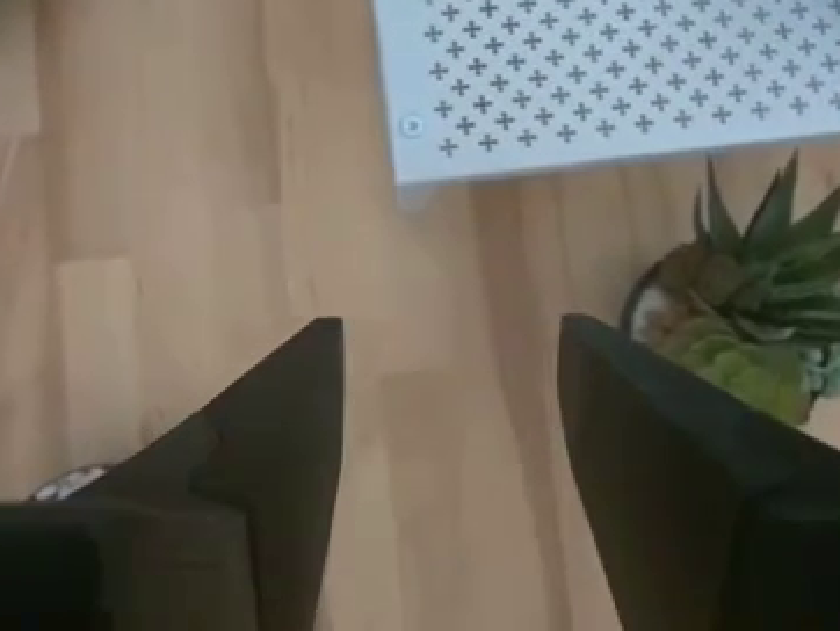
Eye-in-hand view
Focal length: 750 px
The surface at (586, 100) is 14 cm above the work surface.
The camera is 44 cm above the work surface.
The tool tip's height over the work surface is 33 cm.
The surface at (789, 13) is 13 cm above the work surface.
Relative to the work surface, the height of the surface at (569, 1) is 13 cm.
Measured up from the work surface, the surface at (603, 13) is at 13 cm.
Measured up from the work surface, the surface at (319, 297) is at 0 cm.
